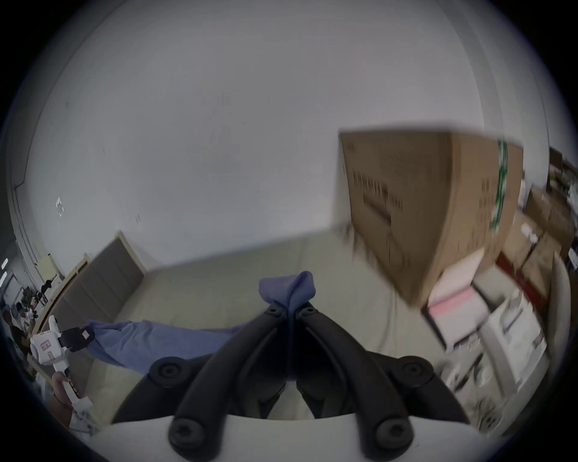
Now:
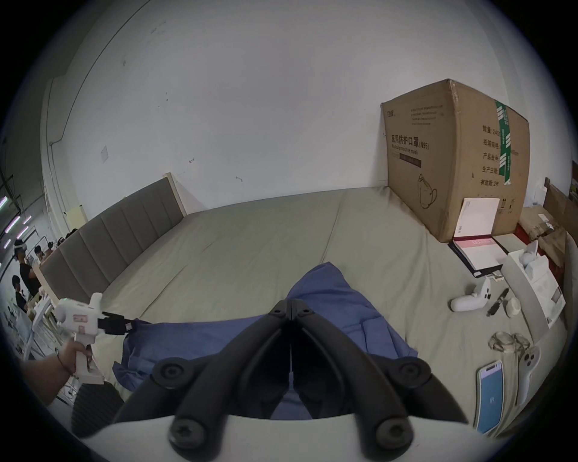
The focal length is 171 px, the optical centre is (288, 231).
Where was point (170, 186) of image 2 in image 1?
[124, 246]
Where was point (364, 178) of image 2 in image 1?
[324, 219]
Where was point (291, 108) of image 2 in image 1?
[231, 150]
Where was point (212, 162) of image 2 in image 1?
[158, 219]
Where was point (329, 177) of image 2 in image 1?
[285, 224]
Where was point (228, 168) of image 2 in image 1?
[176, 225]
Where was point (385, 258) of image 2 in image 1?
hidden
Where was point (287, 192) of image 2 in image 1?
[241, 245]
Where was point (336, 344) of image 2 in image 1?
on the gripper
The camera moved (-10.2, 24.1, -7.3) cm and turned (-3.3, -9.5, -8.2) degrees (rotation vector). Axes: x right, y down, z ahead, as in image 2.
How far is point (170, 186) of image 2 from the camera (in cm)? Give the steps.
In image 1: (124, 246)
Lens distortion: too large to triangulate
Estimated depth: about 110.2 cm
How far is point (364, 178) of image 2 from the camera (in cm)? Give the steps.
In image 1: (324, 219)
Lens distortion: too large to triangulate
Estimated depth: about 92.7 cm
